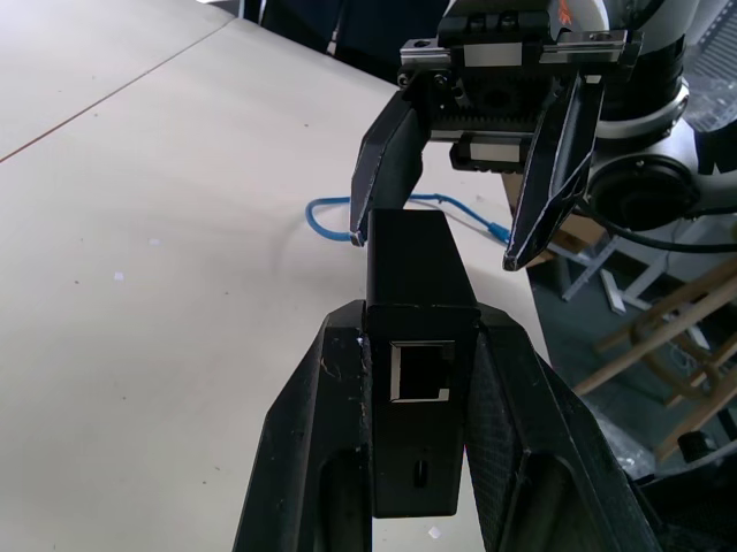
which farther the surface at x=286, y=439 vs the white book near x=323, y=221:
Can't see any white book
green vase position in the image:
No green vase in this image
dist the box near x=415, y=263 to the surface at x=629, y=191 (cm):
24.2
